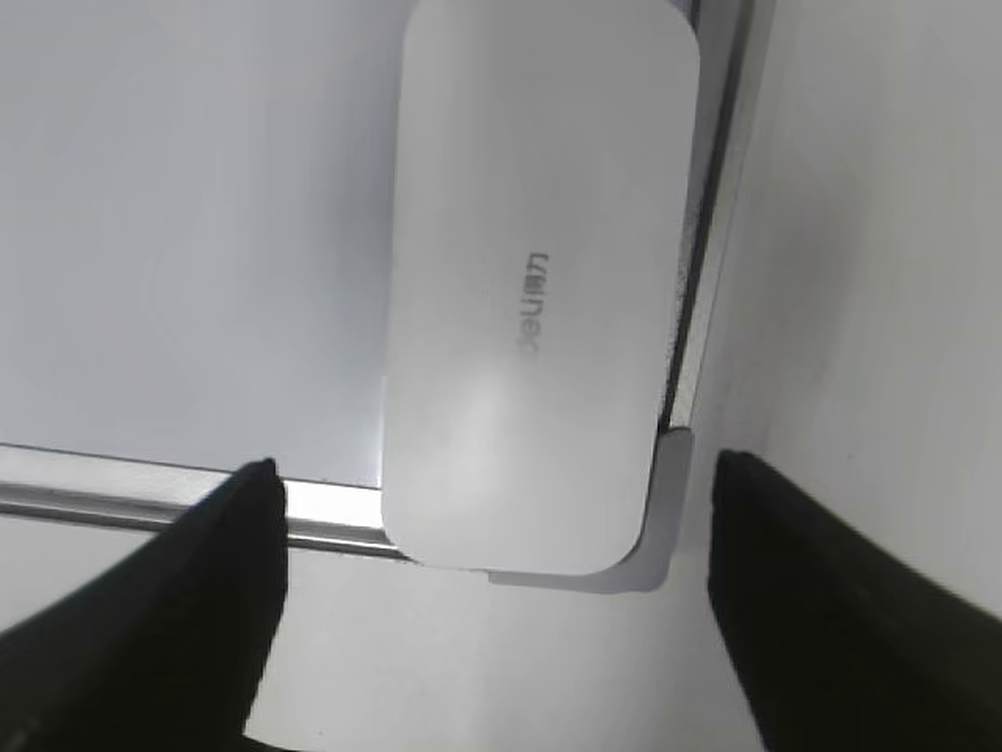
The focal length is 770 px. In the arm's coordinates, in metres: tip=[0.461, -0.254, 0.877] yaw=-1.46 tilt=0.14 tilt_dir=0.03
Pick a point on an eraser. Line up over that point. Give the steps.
Eraser: pixel (533, 284)
Spot straight below the gripper: (487, 354)
Gap right in the image: about 0.012 m
Gap up in the image: about 0.019 m
Image right, in the arm's axes = (cos(yaw), sin(yaw)) = (cos(-1.46), sin(-1.46)) = (0.111, -0.994)
Image up, in the arm's axes = (-sin(yaw), cos(yaw)) = (0.994, 0.111)
Move = gap right * image right + gap up * image up = 0.012 * (0.111, -0.994) + 0.019 * (0.994, 0.111) = (0.020, -0.010) m
Goal = tip + move = (0.461, -0.254) + (0.020, -0.010) = (0.481, -0.264) m
Length of the move = sqrt(0.020^2 + (-0.010)^2) = 0.022 m
Already lined up (within 0.02 m)? 0.022 >= 0.02, so no
